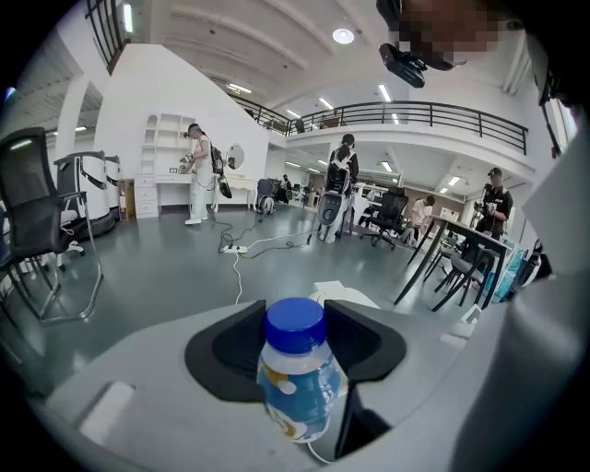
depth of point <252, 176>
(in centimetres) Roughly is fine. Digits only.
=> 341
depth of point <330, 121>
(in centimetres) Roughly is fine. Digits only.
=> 405
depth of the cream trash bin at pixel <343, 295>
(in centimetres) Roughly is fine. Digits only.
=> 42
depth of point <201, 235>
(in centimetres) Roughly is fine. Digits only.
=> 154
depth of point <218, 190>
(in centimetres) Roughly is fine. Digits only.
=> 268
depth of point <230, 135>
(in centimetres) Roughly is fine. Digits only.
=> 261
